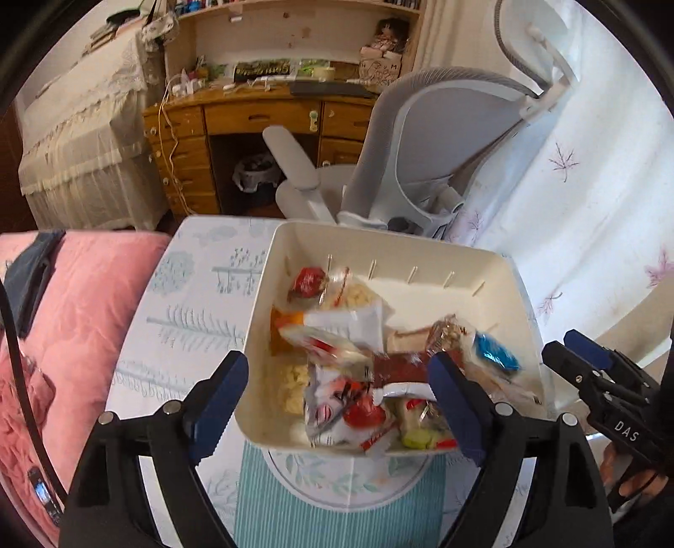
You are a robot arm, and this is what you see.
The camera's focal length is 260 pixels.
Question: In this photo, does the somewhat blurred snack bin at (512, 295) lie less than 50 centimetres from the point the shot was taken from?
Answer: yes

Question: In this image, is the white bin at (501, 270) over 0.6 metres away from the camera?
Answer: no

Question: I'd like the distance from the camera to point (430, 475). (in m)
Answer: Looks like 0.221 metres.

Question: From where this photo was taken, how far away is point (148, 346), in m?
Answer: It's about 0.272 metres away.

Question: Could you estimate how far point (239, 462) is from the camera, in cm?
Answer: 21.4 centimetres or so.

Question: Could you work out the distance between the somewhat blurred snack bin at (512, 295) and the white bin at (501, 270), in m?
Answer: I'd say 0.042 metres.

